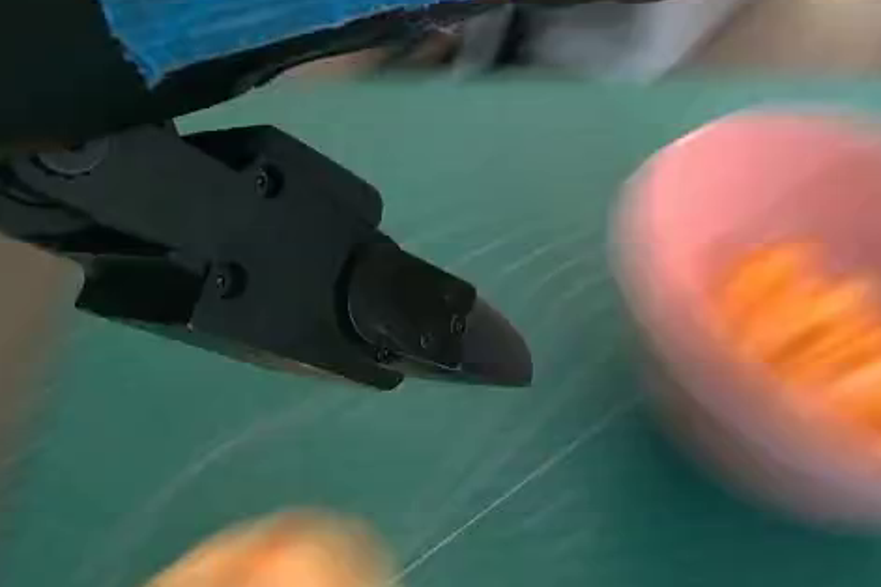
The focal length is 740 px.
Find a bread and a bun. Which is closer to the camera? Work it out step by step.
Bread: at (835, 333), depth ≈ 31.6 cm
Bun: at (262, 576), depth ≈ 23.2 cm
Depths: 23.2 < 31.6
Closer to the camera: bun
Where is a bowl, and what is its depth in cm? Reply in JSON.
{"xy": [872, 371], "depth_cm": 30.3}
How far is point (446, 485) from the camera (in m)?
0.31
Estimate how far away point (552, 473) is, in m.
0.32
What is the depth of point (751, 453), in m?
0.27
